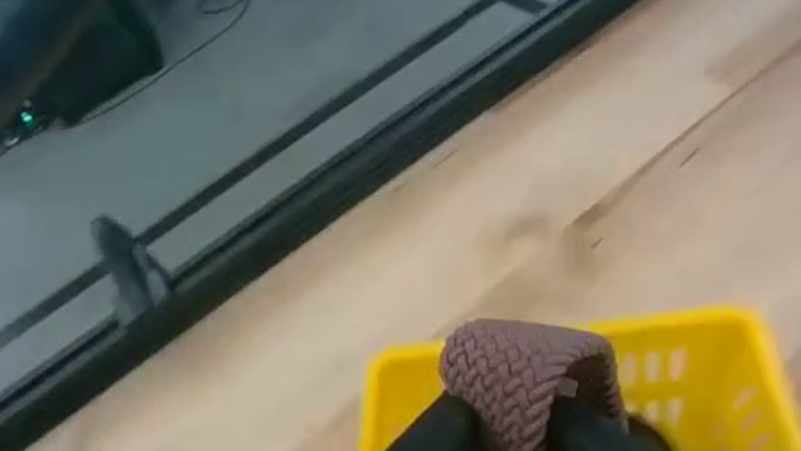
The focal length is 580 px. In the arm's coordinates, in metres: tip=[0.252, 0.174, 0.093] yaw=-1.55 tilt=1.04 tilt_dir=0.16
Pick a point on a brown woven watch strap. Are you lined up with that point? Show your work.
Brown woven watch strap: at (522, 401)
Where the gripper would land, going straight down: (504, 408)
Gap right in the picture ≈ 0.006 m
Gap up in the picture ≈ -0.008 m
Picture right, in the arm's axes = (cos(yaw), sin(yaw)) = (cos(-1.55), sin(-1.55)) = (0.021, -1.000)
Picture up, in the arm's axes = (-sin(yaw), cos(yaw)) = (1.000, 0.021)
Move = gap right × picture right + gap up × picture up = 0.006 × (0.021, -1.000) + (-0.008) × (1.000, 0.021) = (-0.008, -0.006) m
New position = tip + move = (0.252, 0.174) + (-0.008, -0.006) = (0.244, 0.168) m
Length of the move = √((-0.008)² + (-0.006)²) = 0.010 m
Lined up (within 0.02 m)? 0.010 < 0.02, so yes
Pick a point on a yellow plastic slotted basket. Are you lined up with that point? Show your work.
Yellow plastic slotted basket: at (716, 367)
Where the gripper would land, going straight down: (504, 408)
Gap right in the picture ≈ 0.054 m
Gap up in the picture ≈ 0.035 m
Picture right, in the arm's axes = (cos(yaw), sin(yaw)) = (cos(-1.55), sin(-1.55)) = (0.021, -1.000)
Picture up, in the arm's axes = (-sin(yaw), cos(yaw)) = (1.000, 0.021)
Move = gap right × picture right + gap up × picture up = 0.054 × (0.021, -1.000) + 0.035 × (1.000, 0.021) = (0.036, -0.053) m
New position = tip + move = (0.252, 0.174) + (0.036, -0.053) = (0.288, 0.121) m
Length of the move = √(0.036² + (-0.053)²) = 0.064 m
Lined up (within 0.02 m)? 0.064 ≥ 0.02, so no
